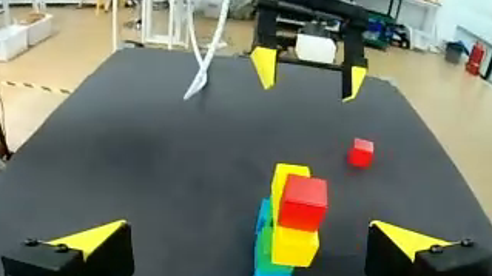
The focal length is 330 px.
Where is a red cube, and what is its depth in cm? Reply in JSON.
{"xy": [304, 193], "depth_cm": 22.3}
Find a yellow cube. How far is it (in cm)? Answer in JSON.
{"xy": [293, 247], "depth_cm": 22.3}
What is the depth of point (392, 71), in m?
3.22
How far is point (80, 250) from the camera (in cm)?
7.1
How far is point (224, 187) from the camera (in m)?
0.38
